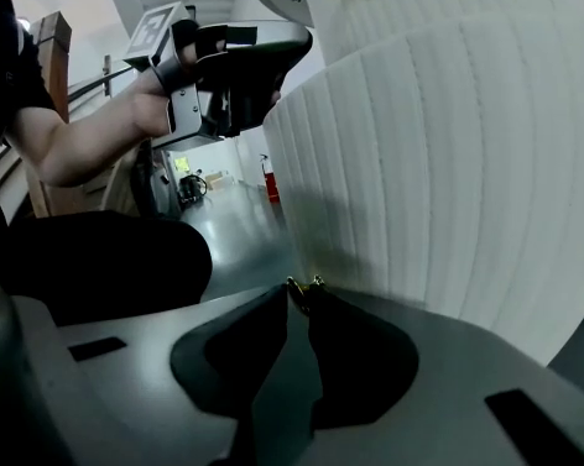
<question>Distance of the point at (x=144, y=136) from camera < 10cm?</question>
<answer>no</answer>
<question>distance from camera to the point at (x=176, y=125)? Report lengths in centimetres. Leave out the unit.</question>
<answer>14</answer>
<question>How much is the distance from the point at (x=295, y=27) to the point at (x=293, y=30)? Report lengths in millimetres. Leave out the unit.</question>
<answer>3</answer>
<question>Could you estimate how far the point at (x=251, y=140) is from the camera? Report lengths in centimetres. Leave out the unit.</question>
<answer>239</answer>
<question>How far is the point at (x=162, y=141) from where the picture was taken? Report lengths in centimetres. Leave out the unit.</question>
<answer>15</answer>
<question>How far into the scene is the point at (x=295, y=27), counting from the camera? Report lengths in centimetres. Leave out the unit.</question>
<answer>10</answer>
